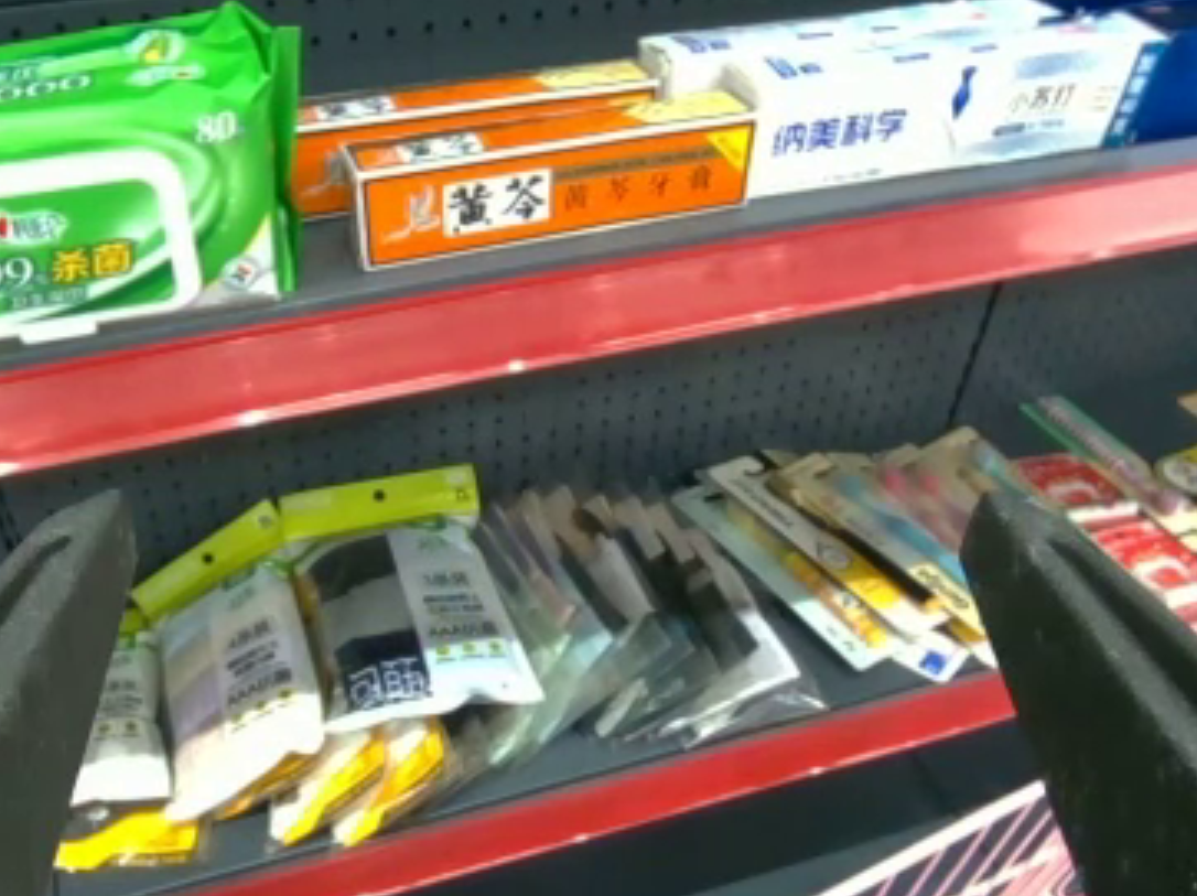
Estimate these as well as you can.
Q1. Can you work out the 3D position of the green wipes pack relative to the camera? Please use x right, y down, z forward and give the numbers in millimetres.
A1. (-146, -130, 375)

